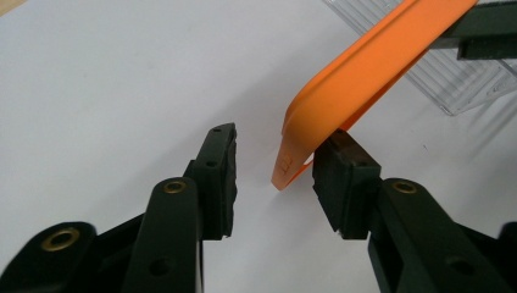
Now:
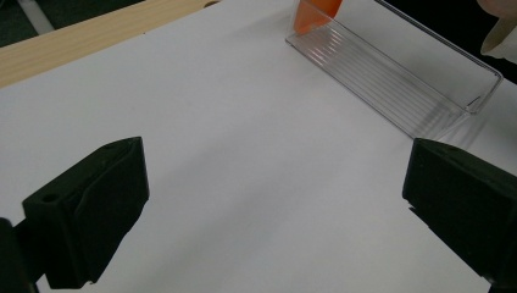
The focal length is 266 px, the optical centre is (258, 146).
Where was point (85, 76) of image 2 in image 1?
[26, 33]
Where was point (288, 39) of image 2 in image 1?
out of view
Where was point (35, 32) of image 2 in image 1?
out of view
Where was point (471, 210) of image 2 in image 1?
on the gripper
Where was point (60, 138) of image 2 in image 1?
[6, 118]
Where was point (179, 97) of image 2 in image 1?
[139, 56]
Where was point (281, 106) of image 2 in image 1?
[266, 63]
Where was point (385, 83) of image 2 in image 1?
hidden
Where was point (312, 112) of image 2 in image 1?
[307, 70]
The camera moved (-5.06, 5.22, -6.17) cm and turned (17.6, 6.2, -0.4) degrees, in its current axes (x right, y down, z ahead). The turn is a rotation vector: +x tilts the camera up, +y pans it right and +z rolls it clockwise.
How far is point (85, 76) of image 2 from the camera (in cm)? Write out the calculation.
Same point in image 1: (26, 33)
Lens distortion: small
With the camera's turn undone = (26, 33) rotated by (-17.6, -6.2, 0.4) degrees = (-7, 113)
Disparity in x = -7 - 85 = -92 px
Pixels from centre = -7 - 258 = -265 px
Depth = (focal length * move right - pixels from centre * move ahead) / disparity = (266 * (-5.06) - (-265) * (-6.17)) / (-92) = (-1345.96 - 1635.05) / (-92) = -2981.01 / (-92) = 32.4 cm
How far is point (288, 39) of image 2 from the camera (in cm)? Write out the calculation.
Same point in image 1: out of view, so can't triangulate
Depth by eye: about 40.6 cm
